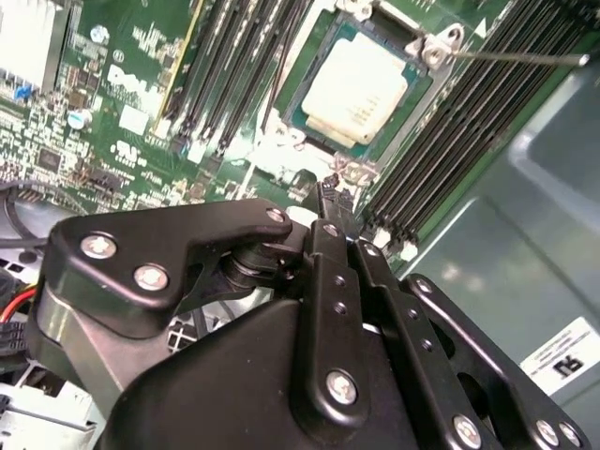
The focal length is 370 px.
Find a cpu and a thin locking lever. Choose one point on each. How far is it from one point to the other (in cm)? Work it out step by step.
Cpu: at (356, 88), depth ≈ 18.1 cm
Thin locking lever: at (516, 56), depth ≈ 13.8 cm
Offset in the image plane ≈ 5.3 cm
Depth offset = 18.1 − 13.8 = 4.3 cm
Straight-line distance = √(offset in the image plane² + depth offset²) = √(5.3² + 4.3²) = 6.8 cm
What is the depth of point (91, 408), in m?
0.200
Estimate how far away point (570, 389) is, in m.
0.128
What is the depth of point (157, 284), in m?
0.071
